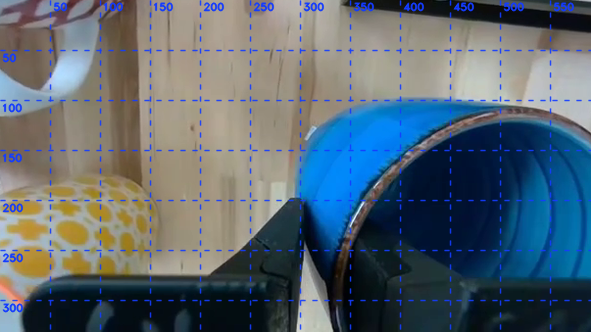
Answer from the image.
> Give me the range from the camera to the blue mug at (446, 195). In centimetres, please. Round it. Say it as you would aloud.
Fourteen centimetres.
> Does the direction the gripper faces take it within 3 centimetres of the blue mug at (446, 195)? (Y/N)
N.
